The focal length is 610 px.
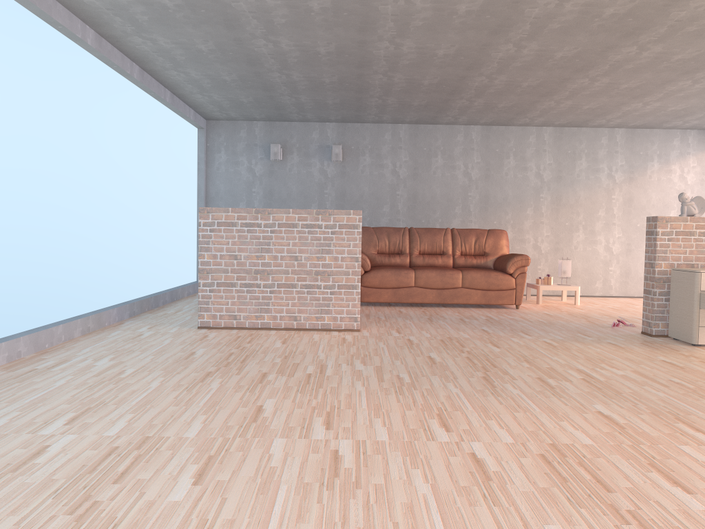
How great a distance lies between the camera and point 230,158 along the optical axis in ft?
29.1

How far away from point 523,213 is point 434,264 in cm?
200

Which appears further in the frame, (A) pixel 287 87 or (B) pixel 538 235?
(B) pixel 538 235

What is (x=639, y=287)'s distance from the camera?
8992 mm

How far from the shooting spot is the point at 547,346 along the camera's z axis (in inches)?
189

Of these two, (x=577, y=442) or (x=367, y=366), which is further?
(x=367, y=366)

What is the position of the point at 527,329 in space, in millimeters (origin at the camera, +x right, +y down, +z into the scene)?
(1614, 602, 5645)

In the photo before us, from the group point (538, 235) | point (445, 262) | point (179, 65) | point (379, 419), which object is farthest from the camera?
point (538, 235)

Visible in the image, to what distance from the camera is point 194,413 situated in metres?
2.83

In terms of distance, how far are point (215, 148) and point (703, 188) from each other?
7.14 metres

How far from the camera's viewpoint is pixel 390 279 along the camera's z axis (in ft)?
23.6

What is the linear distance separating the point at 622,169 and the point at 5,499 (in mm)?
8877

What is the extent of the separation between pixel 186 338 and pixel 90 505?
9.90 feet

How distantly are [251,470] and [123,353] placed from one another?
2.38 metres

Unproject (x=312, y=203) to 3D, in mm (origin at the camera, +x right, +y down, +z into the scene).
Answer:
(-588, -890, 8920)

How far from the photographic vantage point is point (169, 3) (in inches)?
172

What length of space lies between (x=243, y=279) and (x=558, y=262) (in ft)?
15.2

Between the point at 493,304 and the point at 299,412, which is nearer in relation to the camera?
the point at 299,412

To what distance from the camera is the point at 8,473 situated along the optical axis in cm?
209

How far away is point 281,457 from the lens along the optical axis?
230cm

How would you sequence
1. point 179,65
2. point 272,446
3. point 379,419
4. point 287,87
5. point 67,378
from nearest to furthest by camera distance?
point 272,446 → point 379,419 → point 67,378 → point 179,65 → point 287,87

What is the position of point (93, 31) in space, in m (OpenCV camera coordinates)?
(-2.11, -1.91, 4.99)

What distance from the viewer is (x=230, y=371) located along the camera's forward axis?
12.1 ft
